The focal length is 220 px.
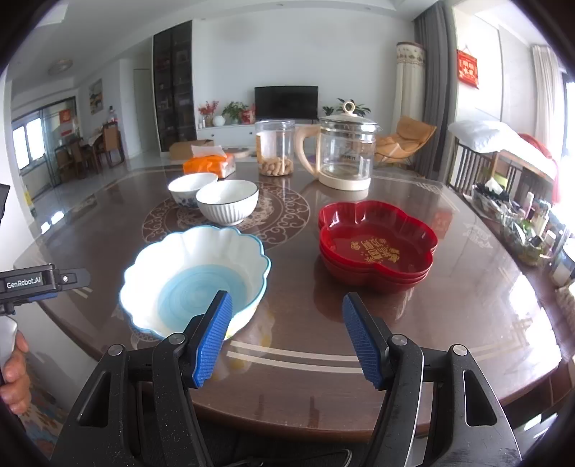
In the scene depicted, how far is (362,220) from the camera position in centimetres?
35.0

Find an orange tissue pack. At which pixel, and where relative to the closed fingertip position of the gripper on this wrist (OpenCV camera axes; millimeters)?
(210, 165), offset (-215, -244, 463)

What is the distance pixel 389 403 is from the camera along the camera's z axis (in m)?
0.04

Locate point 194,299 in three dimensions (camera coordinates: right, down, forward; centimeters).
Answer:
(-10.6, 7.3, 24.0)

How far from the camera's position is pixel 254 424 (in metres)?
0.14

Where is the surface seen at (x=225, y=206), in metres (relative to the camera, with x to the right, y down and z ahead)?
(-0.093, -0.049, 0.336)

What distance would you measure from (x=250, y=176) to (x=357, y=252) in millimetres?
416

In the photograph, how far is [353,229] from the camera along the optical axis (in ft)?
1.11

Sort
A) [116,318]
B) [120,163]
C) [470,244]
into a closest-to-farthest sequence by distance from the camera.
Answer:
[116,318]
[470,244]
[120,163]

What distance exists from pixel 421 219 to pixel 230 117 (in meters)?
3.07

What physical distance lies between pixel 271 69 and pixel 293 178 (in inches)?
107.54

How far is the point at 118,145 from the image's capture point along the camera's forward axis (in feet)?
10.32

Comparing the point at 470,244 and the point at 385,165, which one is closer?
the point at 470,244

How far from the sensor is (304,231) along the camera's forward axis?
14.80 inches

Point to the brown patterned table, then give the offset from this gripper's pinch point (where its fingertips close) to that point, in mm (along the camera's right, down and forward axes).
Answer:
(295,345), offset (10, 72, 76)

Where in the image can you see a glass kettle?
(347, 151)

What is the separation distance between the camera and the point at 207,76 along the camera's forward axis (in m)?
2.47

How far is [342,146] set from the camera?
0.49 metres

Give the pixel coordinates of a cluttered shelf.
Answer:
[521,223]

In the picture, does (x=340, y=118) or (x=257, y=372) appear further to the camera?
(x=340, y=118)

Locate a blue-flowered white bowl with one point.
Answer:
(189, 188)

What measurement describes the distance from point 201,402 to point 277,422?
0.07 m
